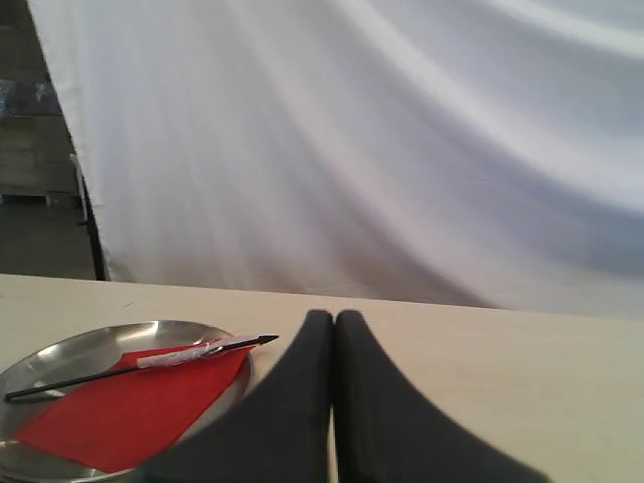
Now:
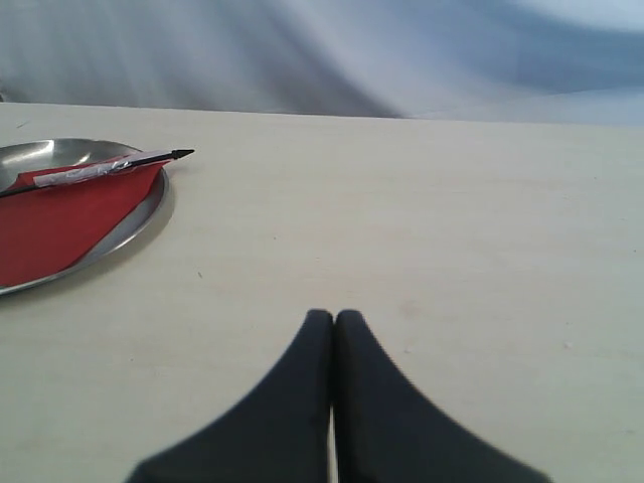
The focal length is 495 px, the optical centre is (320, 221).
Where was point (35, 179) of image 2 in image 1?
[138, 361]
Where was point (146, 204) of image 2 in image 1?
[234, 389]
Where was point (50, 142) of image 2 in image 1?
[155, 323]
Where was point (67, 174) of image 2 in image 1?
[166, 357]
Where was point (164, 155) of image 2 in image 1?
[251, 340]
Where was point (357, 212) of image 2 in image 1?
hidden
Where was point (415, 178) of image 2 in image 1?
[495, 372]
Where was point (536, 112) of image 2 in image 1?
[618, 297]
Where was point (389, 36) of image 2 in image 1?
[459, 223]
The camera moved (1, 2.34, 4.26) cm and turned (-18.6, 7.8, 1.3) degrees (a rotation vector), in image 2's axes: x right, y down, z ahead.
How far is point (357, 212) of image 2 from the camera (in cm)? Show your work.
Match in image 1: hidden, so can't triangulate
Depth by eye ≈ 49.9 cm
